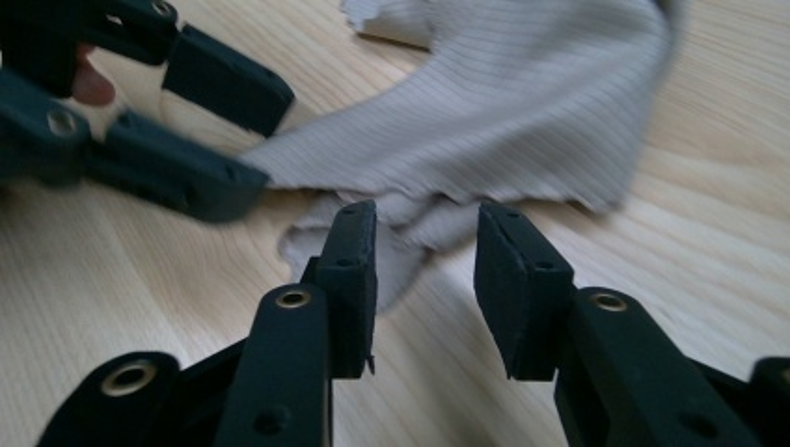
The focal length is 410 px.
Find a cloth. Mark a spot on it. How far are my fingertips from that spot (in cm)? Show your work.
Where the fingertips would meet: at (426, 246), depth ≈ 11.2 cm
Cloth: at (509, 125), depth ≈ 12.2 cm
Ahead = object depth − fingertip depth = 12.2 − 11.2 = 1.0 cm
Right of the fingertips ≈ 2.6 cm
Down from the fingertips ≈ -3.6 cm
Straight-line distance = √(ahead² + right² + down²) = √(1.0² + 2.6² + (-3.6)²) = 4.6 cm
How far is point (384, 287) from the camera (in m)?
0.122
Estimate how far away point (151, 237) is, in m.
0.144
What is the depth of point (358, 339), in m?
0.070
